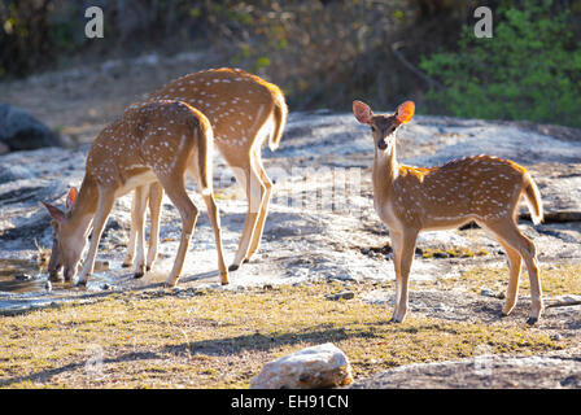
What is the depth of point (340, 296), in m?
14.973
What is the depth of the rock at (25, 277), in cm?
1722.7
